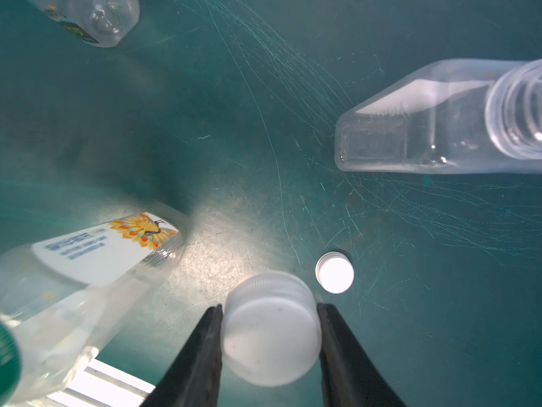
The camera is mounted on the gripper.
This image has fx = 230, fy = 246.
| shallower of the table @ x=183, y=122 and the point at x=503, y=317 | The table @ x=183, y=122. |
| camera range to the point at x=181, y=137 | 9.2 inches. |
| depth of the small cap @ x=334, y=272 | 10.2 inches. |
